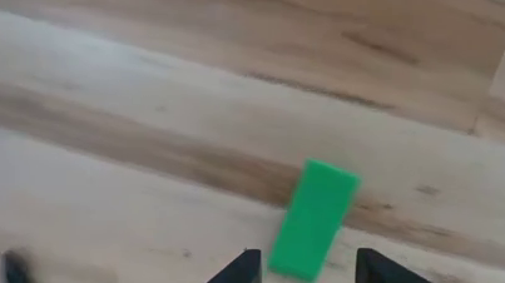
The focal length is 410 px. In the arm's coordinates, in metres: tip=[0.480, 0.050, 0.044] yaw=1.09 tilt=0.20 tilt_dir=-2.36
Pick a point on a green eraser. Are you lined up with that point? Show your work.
Green eraser: pixel (323, 195)
Going straight down, the gripper lands at: (326, 212)
Gap right in the picture ≈ -0.001 m
Gap up in the picture ≈ 0.006 m
Picture right, in the arm's axes = (cos(yaw), sin(yaw)) = (cos(1.09), sin(1.09)) = (0.462, 0.887)
Picture up, in the arm's axes = (-sin(yaw), cos(yaw)) = (-0.887, 0.462)
Move = gap right * picture right + gap up * picture up = -0.001 * (0.462, 0.887) + 0.006 * (-0.887, 0.462) = (-0.006, 0.002) m
Target = tip + move = (0.480, 0.050) + (-0.006, 0.002) = (0.474, 0.052) m
Distance to move = sqrt((-0.006)^2 + 0.002^2) = 0.006 m
Lined up (within 0.02 m)? 0.006 < 0.02, so yes
